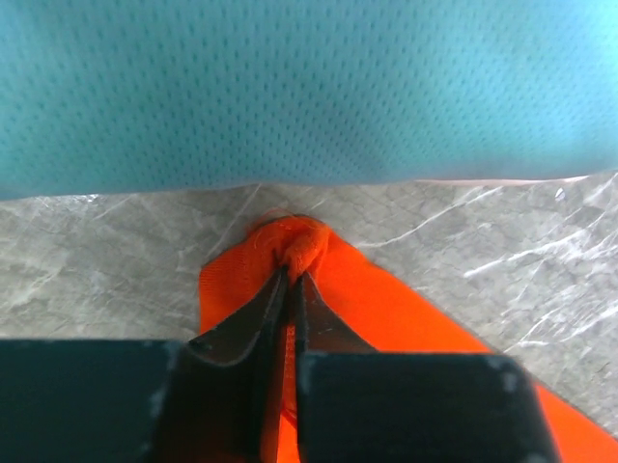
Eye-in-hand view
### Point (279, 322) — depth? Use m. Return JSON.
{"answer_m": 0.10}

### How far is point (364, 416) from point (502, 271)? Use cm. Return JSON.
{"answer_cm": 21}

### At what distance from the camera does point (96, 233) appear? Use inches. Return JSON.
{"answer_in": 5}

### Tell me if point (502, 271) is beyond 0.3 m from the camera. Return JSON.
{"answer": false}

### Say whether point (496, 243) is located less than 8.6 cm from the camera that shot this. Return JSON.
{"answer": false}

